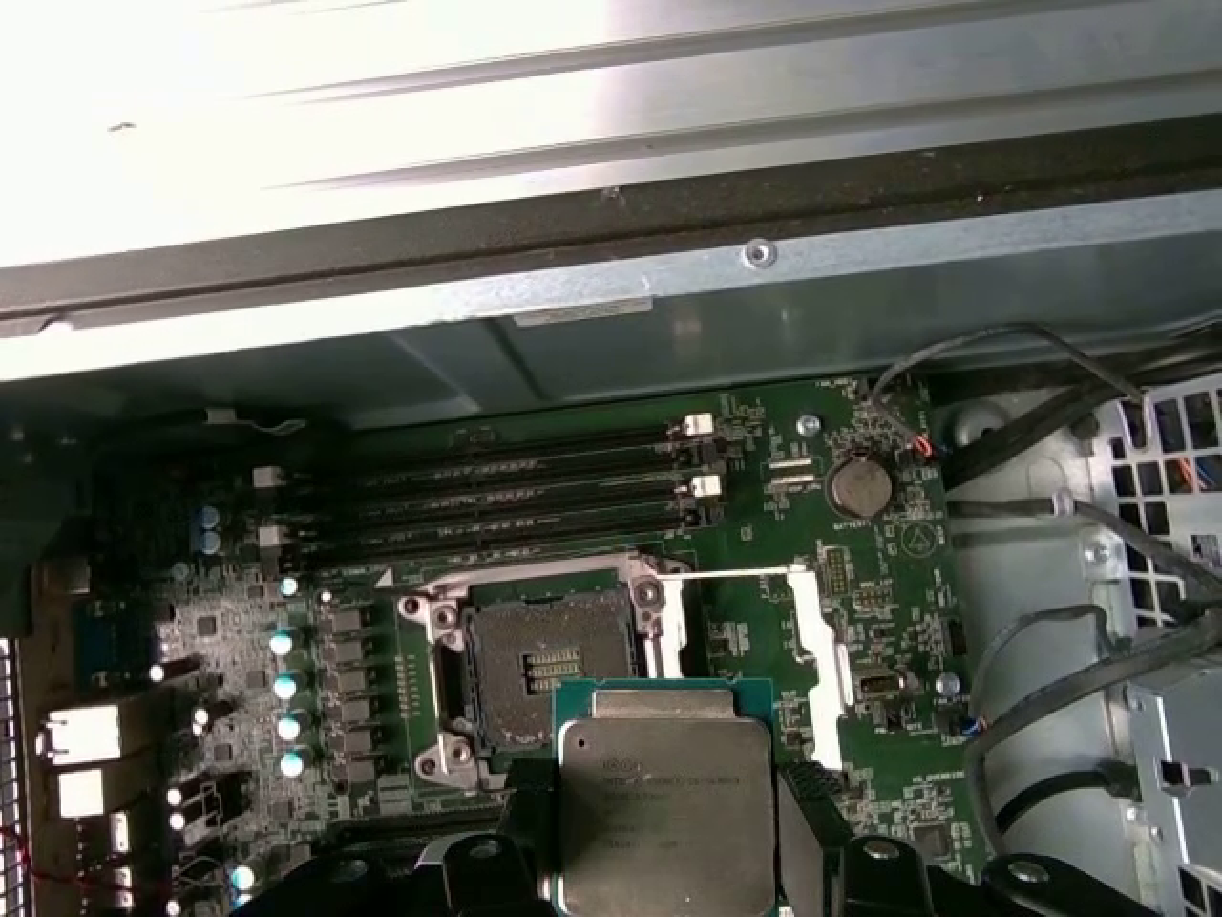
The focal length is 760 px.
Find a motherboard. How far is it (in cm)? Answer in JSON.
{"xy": [363, 610], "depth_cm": 26.5}
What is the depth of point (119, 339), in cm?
12.1
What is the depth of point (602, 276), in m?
0.120
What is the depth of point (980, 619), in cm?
27.3
